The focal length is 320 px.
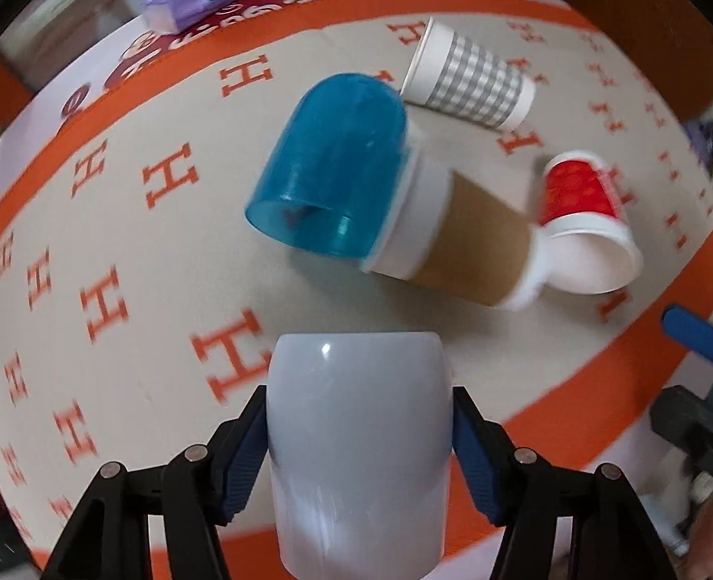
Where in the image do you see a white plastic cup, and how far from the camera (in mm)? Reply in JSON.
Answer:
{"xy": [358, 451], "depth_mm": 79}

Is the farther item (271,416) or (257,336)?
(257,336)

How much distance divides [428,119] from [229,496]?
0.832ft

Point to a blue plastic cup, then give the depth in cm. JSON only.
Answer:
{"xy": [333, 181], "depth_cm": 13.7}

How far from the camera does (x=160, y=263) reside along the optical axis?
187mm

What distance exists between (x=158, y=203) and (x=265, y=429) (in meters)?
0.190

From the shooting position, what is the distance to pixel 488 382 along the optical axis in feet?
0.577

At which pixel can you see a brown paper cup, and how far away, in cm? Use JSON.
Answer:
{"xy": [455, 242], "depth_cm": 13.0}

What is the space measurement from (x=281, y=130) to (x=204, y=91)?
10.2cm

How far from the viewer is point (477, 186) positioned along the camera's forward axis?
0.138 m

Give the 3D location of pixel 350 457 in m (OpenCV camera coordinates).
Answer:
(-0.002, 0.046, 0.079)

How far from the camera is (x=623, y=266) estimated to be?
0.140m

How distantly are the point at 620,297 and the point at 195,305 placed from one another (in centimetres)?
31.6

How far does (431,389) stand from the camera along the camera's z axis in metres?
0.090

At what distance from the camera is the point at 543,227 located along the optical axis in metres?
0.156

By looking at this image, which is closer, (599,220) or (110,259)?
(599,220)

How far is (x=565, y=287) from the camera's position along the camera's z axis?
184 millimetres

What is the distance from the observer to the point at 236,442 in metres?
0.079

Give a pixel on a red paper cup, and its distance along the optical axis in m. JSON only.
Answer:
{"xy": [584, 211], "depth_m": 0.137}

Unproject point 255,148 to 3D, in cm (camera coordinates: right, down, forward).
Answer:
(-7.3, -10.4, 20.5)

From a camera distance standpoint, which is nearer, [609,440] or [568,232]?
[568,232]

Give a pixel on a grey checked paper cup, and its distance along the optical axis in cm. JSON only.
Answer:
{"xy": [470, 85], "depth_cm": 16.7}
